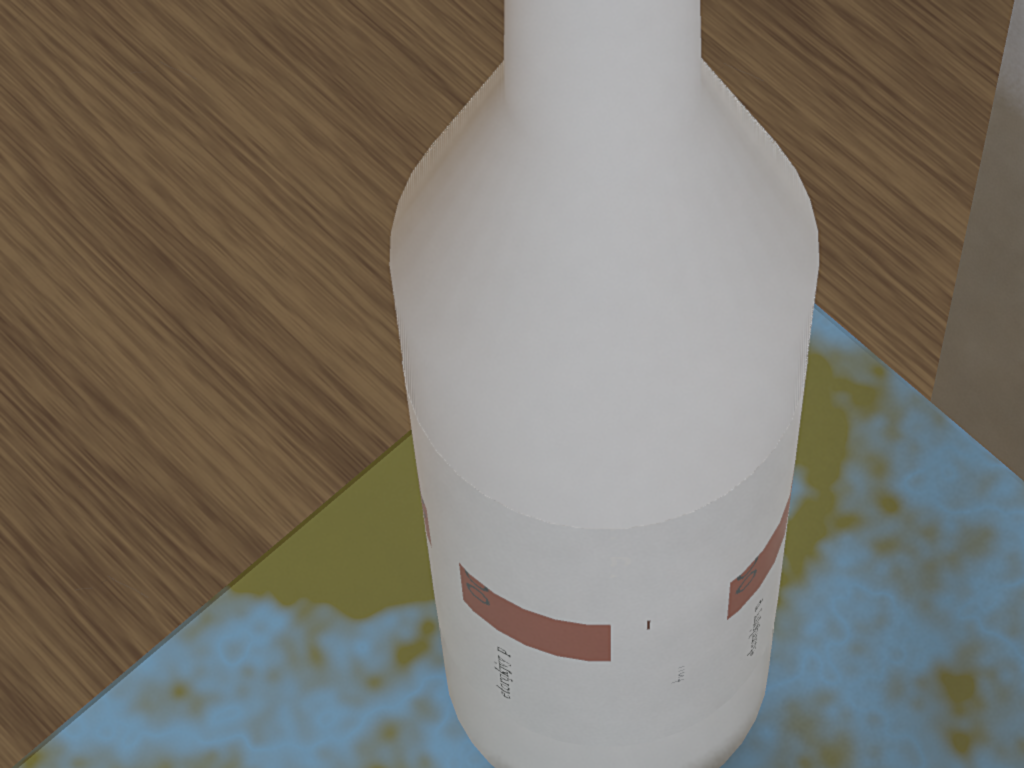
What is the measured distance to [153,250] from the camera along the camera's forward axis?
166.2 centimetres

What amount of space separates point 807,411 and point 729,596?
139 millimetres

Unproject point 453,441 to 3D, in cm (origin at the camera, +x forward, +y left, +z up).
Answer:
(51.3, 1.1, -1.0)

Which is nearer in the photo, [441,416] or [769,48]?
[441,416]

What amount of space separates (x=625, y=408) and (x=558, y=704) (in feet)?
0.431

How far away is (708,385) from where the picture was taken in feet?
1.587

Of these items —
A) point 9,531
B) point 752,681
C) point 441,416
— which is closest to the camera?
point 441,416

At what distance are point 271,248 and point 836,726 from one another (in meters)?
1.038

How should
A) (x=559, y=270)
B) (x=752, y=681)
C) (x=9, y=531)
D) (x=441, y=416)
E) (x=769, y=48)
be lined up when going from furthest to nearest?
1. (x=769, y=48)
2. (x=9, y=531)
3. (x=752, y=681)
4. (x=441, y=416)
5. (x=559, y=270)

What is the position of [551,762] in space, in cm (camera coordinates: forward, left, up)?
(63.0, -0.9, -8.4)

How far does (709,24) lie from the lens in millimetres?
1725

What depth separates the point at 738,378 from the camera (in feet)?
1.597

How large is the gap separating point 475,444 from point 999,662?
0.676 feet

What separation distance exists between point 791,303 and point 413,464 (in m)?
0.217

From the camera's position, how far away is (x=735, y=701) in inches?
24.60

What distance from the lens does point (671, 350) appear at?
0.476 metres

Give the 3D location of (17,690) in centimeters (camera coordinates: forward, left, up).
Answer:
(153.4, 26.6, -16.5)

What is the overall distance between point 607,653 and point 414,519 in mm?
126

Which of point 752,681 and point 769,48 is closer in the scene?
point 752,681

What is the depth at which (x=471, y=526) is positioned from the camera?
540mm

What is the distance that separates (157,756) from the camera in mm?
659

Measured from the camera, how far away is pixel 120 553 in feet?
5.153

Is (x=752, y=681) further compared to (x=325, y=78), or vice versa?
(x=325, y=78)
